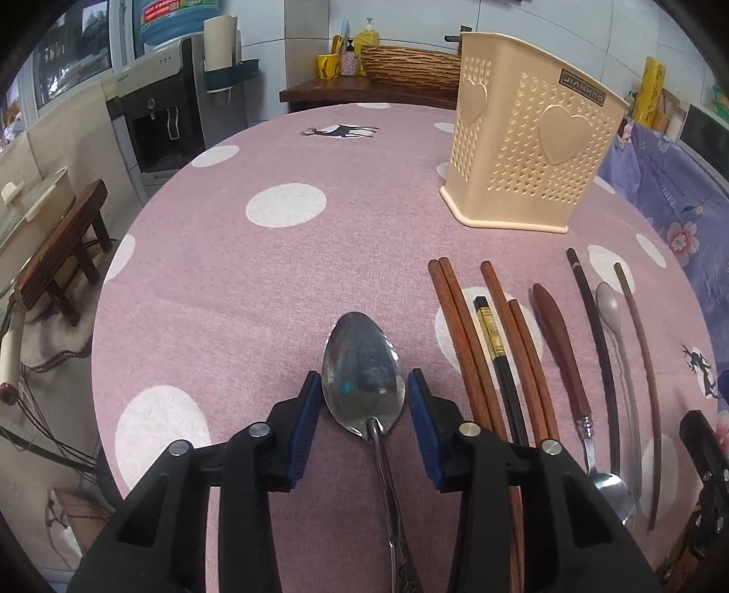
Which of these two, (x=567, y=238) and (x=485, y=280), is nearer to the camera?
(x=485, y=280)

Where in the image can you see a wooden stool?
(59, 256)

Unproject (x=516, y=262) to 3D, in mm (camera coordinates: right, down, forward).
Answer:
(114, -33, 186)

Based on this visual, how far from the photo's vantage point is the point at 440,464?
0.221ft

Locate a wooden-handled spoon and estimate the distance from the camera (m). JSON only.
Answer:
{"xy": [563, 347], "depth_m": 0.133}

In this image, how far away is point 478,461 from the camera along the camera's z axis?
0.203ft

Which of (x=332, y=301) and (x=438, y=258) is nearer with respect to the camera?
(x=332, y=301)

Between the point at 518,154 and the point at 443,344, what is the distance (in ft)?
0.475

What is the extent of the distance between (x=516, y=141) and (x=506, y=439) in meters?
0.184

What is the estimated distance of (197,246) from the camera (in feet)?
0.606

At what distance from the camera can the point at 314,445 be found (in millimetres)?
110

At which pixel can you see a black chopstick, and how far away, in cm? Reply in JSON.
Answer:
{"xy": [499, 361], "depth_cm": 13.3}

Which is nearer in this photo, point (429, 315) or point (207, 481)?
point (207, 481)

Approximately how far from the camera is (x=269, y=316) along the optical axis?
0.491ft

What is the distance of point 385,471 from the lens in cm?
10.3

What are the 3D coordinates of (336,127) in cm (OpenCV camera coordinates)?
(-4.2, -26.4, 35.1)

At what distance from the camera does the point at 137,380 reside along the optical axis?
0.386 ft

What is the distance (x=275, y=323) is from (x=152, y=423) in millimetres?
91

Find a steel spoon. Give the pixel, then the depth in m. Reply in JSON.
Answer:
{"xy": [365, 370], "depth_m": 0.120}

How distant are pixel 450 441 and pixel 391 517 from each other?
0.168ft

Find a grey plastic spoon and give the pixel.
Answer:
(615,329)

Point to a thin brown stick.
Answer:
(649, 372)

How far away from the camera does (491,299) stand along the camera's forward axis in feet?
0.538
